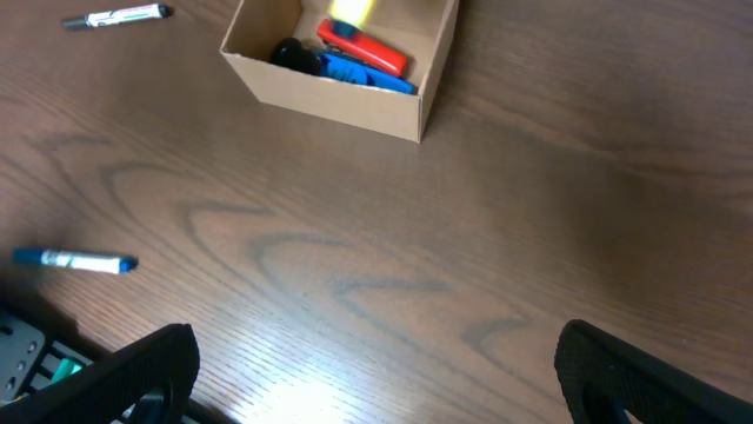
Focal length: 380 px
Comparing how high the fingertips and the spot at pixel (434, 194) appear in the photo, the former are lower.
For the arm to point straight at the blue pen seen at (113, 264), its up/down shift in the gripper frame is 15.1 cm down.
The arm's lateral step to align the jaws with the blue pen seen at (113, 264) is 28.2 cm to the left.
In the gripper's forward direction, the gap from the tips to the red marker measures 37.0 cm.
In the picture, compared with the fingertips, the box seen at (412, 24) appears higher.
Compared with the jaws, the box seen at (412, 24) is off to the right.
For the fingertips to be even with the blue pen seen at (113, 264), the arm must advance 27.3 cm.
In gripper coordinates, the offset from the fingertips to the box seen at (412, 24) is 4.2 cm to the right, 8.5 cm up and 41.6 cm forward.
